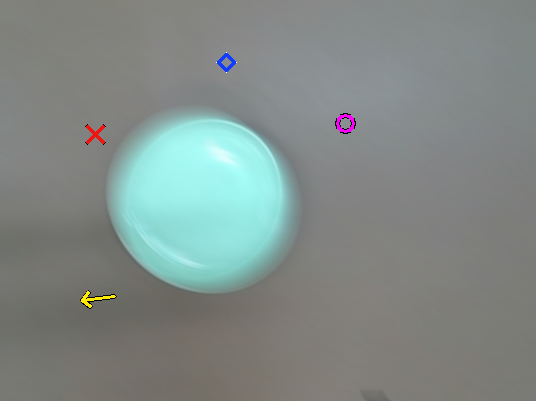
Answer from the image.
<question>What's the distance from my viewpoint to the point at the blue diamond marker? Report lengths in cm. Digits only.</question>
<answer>57.7</answer>
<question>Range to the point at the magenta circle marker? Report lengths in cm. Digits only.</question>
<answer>58.7</answer>
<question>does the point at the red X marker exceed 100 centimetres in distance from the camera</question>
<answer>no</answer>
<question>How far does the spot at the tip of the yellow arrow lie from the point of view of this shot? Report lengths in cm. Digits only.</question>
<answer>60.2</answer>
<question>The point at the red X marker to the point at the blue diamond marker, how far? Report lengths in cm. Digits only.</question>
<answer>17.2</answer>
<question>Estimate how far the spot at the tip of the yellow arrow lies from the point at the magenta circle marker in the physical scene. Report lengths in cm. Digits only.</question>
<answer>37.9</answer>
